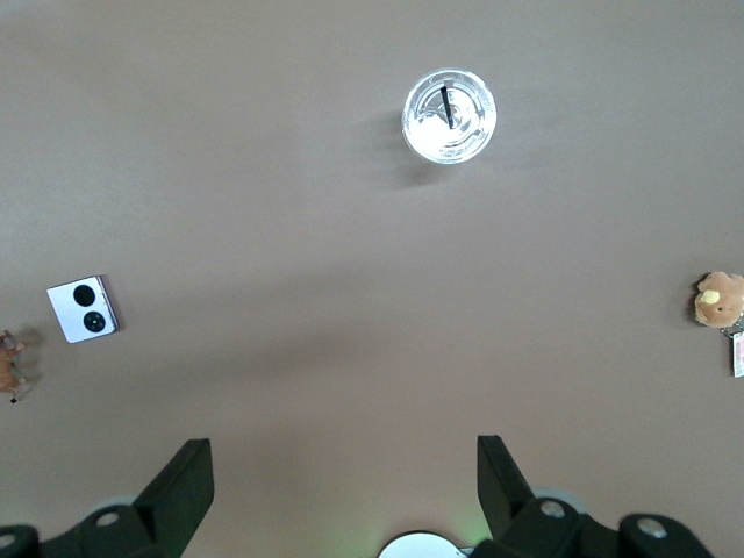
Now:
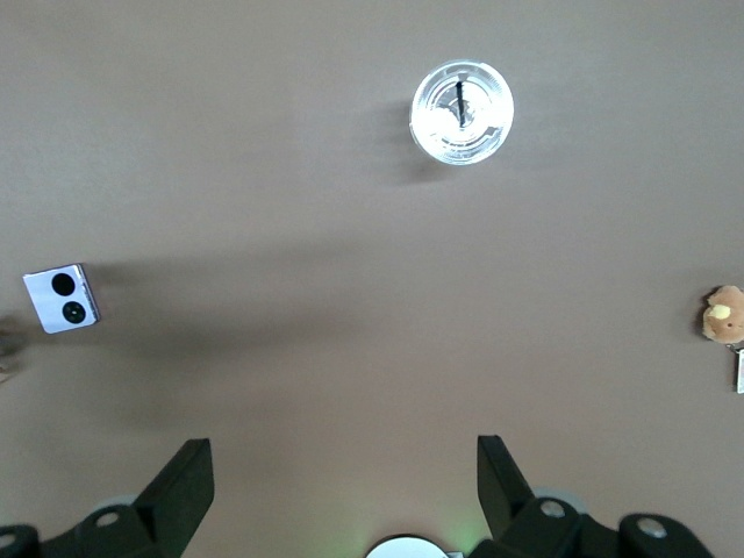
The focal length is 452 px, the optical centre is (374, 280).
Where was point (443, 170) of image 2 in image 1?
[436, 173]
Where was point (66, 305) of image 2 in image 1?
[87, 315]
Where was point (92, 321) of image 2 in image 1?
[111, 330]
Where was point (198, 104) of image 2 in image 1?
[206, 122]
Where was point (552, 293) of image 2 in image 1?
[547, 286]
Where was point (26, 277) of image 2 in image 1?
[49, 290]
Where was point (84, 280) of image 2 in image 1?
[103, 291]
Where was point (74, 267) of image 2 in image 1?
[94, 279]
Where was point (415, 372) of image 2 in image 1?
[420, 368]
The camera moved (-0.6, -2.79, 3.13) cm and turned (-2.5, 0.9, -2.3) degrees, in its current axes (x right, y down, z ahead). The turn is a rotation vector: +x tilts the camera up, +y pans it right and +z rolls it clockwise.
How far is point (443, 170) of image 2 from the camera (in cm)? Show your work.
Match in image 1: (436, 173)
Lens distortion: small
Corrected for the turn = (436, 173) rotated by (2.5, -0.9, 2.3) degrees = (434, 155)
Disparity in y = 155 - 170 = -15 px
Pixels from centre = 155 - 280 = -125 px
Depth = (focal length * move down - pixels from centre * move ahead) / disparity = (452 * (-2.79) - (-125) * 3.13) / (-15) = (-1261.08 - (-391.25)) / (-15) = -869.83 / (-15) = 58.0 cm
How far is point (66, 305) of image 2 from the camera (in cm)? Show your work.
Match in image 1: (87, 315)
Lens distortion: small
Corrected for the turn = (87, 315) rotated by (2.5, -0.9, 2.3) degrees = (77, 284)
Disparity in y = 284 - 305 = -21 px
Pixels from centre = 284 - 280 = 4 px
Depth = (focal length * move down - pixels from centre * move ahead) / disparity = (452 * (-2.79) - 4 * 3.13) / (-21) = (-1261.08 - 12.52) / (-21) = -1273.6 / (-21) = 60.6 cm
